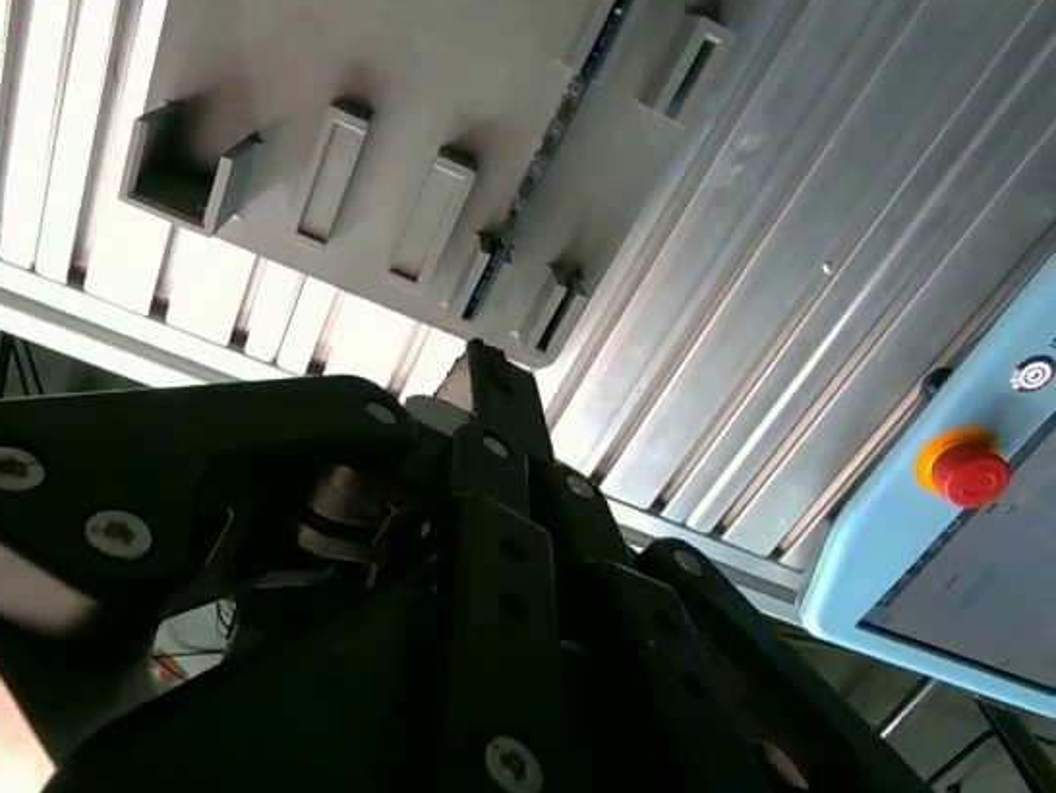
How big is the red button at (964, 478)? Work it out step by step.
True size: about 3.7 cm
Edges: (942, 433), (979, 507)
Size in the image = sqrt((979 - 942)^2 + (507 - 433)^2) = 83 px
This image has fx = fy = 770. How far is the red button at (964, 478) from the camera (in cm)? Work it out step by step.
Distance = focal length * true size / size in the image = 770 * 3.7 / 83 = 34.3 cm
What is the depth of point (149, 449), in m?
0.089
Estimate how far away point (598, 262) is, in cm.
34.3
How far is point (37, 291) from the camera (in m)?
0.364
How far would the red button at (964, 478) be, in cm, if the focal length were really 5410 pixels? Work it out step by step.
Distance = focal length * true size / size in the image = 5410 * 3.7 / 83 = 241.2 cm
